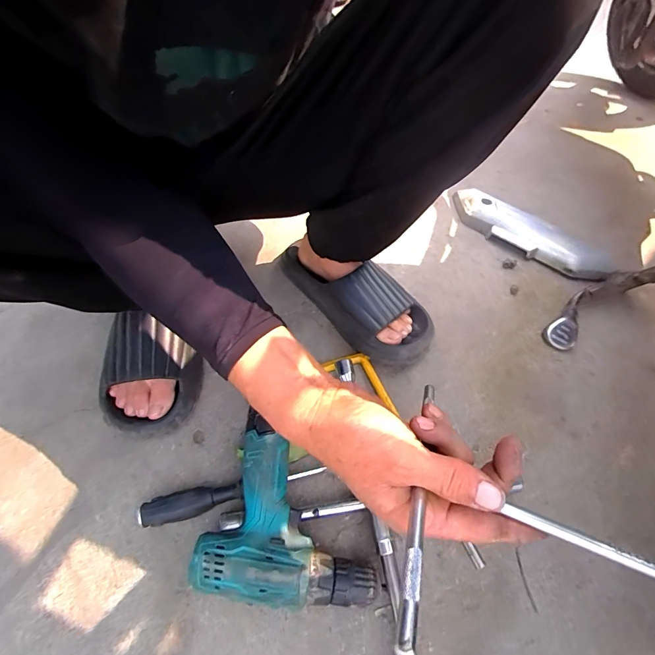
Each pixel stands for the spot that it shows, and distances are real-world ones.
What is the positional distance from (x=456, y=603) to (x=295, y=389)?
0.313 metres

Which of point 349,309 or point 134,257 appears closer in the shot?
point 134,257

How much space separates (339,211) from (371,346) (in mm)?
190

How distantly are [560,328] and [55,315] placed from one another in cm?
76.5

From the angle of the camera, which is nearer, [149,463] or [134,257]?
[134,257]

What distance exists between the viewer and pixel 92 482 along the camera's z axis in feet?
1.437

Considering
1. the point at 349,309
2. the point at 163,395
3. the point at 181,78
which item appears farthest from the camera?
the point at 349,309

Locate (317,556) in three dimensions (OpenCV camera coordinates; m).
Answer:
(-0.009, 0.227, 0.369)

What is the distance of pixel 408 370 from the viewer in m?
0.539

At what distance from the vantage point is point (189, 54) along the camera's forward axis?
0.220 meters

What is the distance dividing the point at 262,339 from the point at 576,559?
17.08 inches

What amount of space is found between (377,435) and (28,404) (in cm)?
49.9

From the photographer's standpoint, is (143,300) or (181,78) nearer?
(181,78)

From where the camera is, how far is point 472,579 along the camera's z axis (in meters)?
0.396

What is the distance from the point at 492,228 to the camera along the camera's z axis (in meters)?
0.695

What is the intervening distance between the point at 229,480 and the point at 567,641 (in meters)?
0.385

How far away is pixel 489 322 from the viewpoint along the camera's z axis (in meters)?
0.595

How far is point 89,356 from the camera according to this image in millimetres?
533

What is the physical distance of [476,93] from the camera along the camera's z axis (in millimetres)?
288

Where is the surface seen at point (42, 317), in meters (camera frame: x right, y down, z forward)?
(-0.426, -0.015, 0.557)

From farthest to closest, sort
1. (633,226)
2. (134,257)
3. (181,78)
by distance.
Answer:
(633,226) → (134,257) → (181,78)

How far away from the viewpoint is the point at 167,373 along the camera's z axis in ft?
1.517

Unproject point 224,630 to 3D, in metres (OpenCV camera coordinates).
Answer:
(-0.101, 0.298, 0.365)
